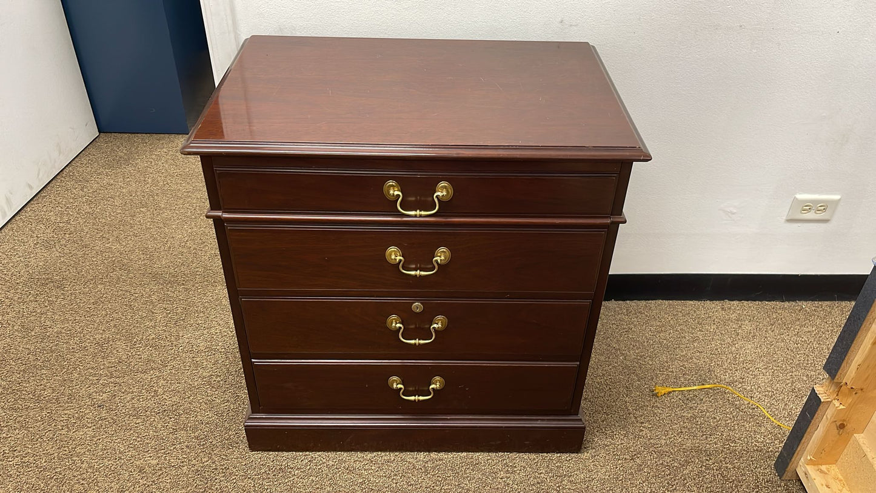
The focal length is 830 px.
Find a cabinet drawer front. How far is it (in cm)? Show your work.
Pixel: (415, 191)
Edge pixels: (219, 188), (611, 195)
Apparent size = √((611 - 219)² + (195 - 188)²) = 392 px
True size ≈ 63.3 cm
Distance from the camera = focal length × true size / apparent size = 830 × 63.3 / 392 = 134.0 cm
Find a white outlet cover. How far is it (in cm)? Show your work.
Pixel: (812, 207)
Edge pixels: (787, 211), (838, 203)
Apparent size = √((838 - 787)² + (211 - 203)²) = 52 px
True size ≈ 12.0 cm
Distance from the camera = focal length × true size / apparent size = 830 × 12.0 / 52 = 191.5 cm
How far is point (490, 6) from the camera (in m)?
1.66
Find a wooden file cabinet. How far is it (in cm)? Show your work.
Pixel: (413, 236)
Edge pixels: (413, 39), (417, 449)
Apparent size = √((417 - 413)² + (449 - 39)²) = 410 px
True size ≈ 71.1 cm
Distance from the camera = focal length × true size / apparent size = 830 × 71.1 / 410 = 143.9 cm
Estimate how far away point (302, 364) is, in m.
1.56
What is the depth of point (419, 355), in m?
1.55
